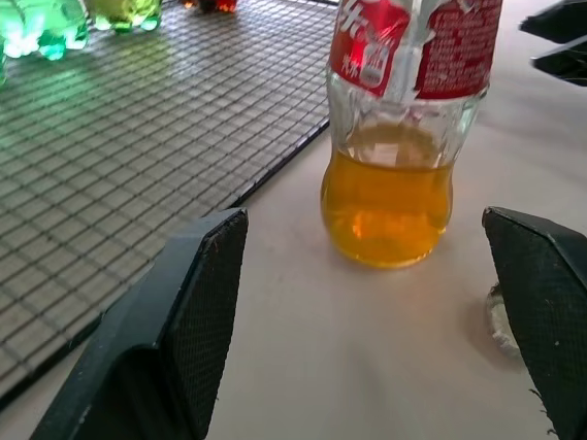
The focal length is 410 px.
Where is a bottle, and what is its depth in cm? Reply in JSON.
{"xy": [418, 14], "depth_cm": 12.1}
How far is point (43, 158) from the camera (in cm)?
20.5
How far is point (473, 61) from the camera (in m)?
0.131
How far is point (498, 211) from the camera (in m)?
0.093
